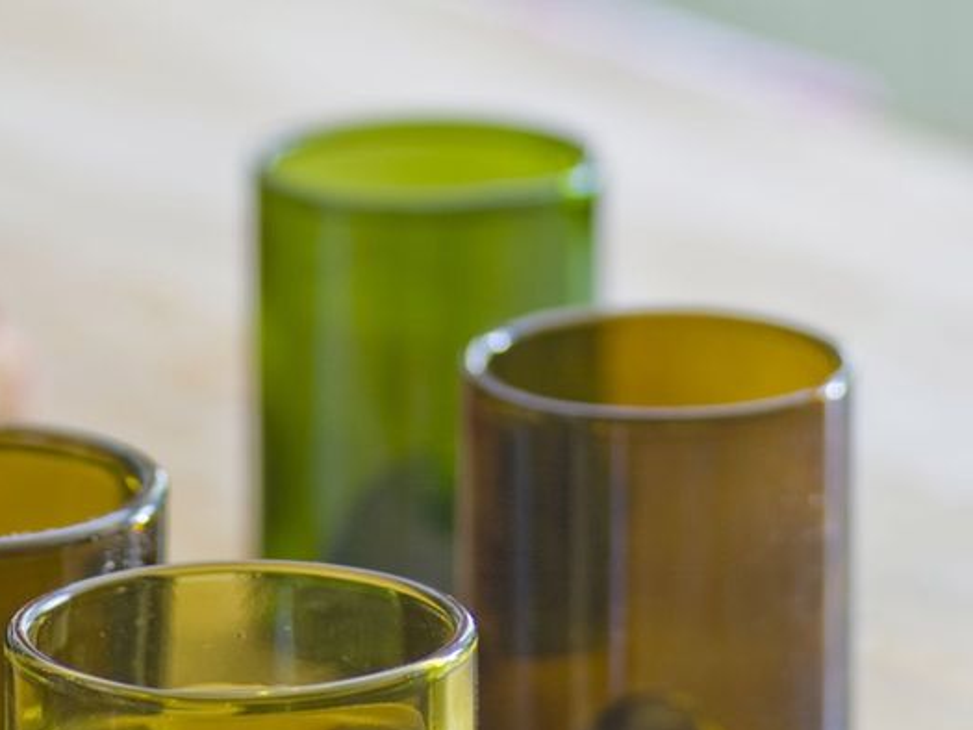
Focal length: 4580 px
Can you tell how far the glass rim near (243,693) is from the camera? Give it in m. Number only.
0.707

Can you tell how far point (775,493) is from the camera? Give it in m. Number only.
0.838

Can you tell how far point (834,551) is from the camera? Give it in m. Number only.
0.851

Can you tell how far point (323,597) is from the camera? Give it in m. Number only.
0.753

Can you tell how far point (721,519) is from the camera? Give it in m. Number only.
0.835

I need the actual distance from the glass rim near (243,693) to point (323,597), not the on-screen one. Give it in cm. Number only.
5.1

